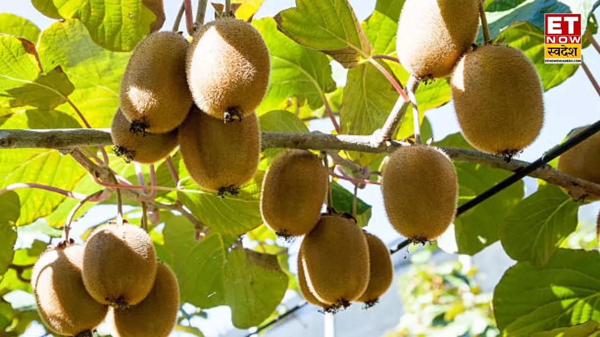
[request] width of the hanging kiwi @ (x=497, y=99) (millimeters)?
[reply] About 47 millimeters.
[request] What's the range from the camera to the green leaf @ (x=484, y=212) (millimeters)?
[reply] About 870 millimeters.
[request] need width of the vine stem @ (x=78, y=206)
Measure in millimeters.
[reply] About 4 millimeters.
